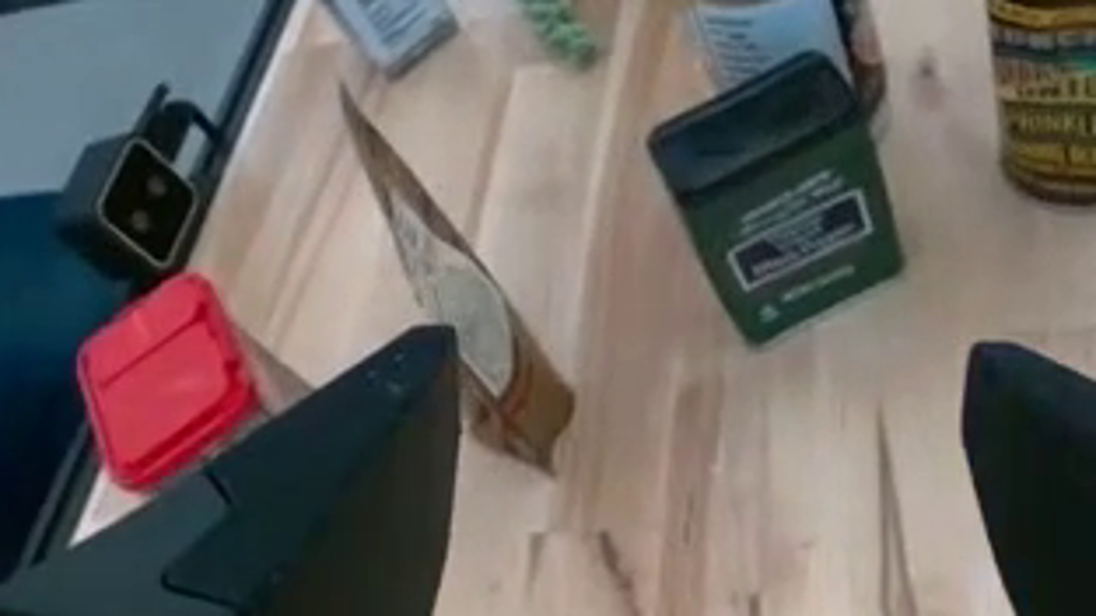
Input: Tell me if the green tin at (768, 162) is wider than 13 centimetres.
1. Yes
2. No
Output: 2
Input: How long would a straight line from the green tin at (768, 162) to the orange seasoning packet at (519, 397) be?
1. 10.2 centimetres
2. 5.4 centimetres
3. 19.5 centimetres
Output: 1
